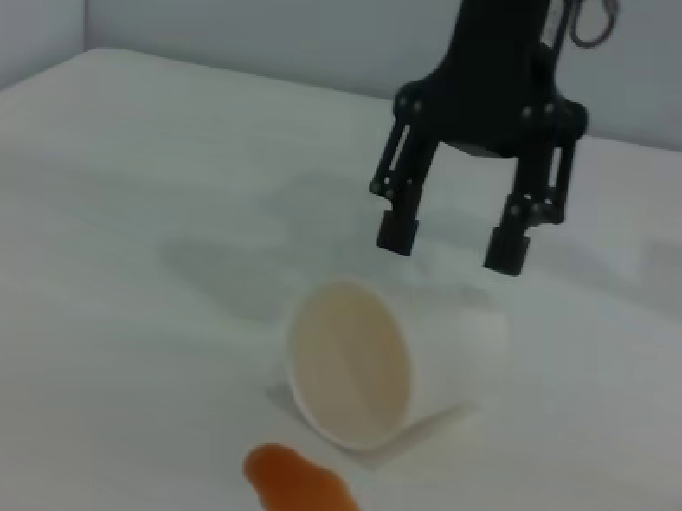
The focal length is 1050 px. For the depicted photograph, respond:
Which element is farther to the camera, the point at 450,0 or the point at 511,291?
the point at 450,0

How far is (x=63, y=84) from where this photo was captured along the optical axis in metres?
0.84

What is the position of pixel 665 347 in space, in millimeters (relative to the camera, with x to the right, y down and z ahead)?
(172, 50, 582)

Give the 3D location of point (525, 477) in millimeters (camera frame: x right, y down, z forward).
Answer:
(77, 93, 448)

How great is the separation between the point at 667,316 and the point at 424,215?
16.7 centimetres

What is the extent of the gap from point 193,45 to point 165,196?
321mm

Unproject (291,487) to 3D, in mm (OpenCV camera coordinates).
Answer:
(-19, 92, 413)

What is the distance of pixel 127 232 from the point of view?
23.78 inches

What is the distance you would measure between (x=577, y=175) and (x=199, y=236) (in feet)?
1.11

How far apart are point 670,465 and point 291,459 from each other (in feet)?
0.56

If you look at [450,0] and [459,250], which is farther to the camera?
[450,0]

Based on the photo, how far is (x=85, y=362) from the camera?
1.542 feet

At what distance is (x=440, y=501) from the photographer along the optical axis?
422 millimetres

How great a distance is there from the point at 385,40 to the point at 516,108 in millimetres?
470

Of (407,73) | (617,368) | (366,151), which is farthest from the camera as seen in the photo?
(407,73)

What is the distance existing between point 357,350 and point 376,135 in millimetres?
404

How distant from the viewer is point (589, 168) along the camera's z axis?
848 millimetres

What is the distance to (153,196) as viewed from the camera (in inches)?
25.94

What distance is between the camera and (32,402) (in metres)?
0.43

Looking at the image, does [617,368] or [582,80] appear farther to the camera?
[582,80]

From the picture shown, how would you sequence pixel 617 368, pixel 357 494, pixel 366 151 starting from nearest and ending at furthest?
pixel 357 494 → pixel 617 368 → pixel 366 151

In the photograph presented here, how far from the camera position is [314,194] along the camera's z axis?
0.71 meters

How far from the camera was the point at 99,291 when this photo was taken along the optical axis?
0.53m
